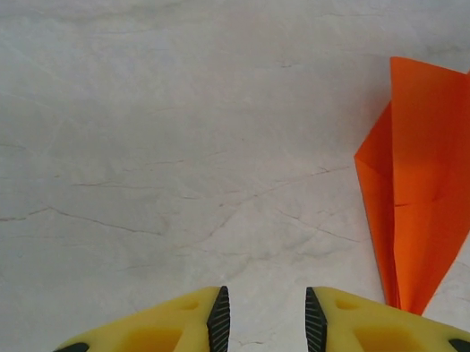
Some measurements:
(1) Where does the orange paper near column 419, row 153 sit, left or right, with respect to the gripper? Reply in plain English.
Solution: Horizontally, the orange paper near column 419, row 153 is offset from the gripper to the right.
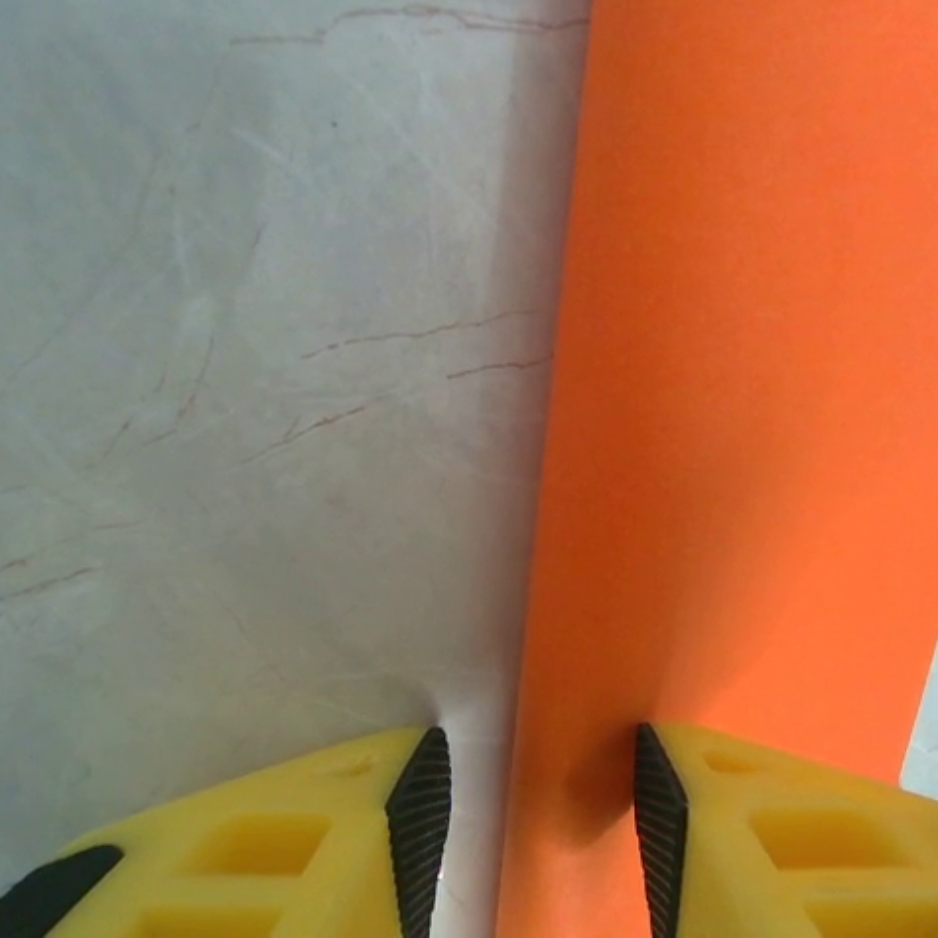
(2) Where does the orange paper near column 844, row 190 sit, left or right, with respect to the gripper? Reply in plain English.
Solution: Horizontally, the orange paper near column 844, row 190 is offset from the gripper to the right.
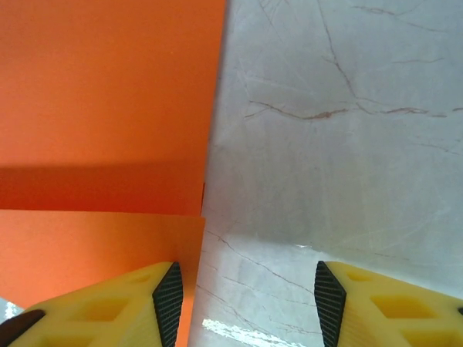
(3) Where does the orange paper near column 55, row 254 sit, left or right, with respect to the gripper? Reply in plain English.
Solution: Horizontally, the orange paper near column 55, row 254 is offset from the gripper to the left.
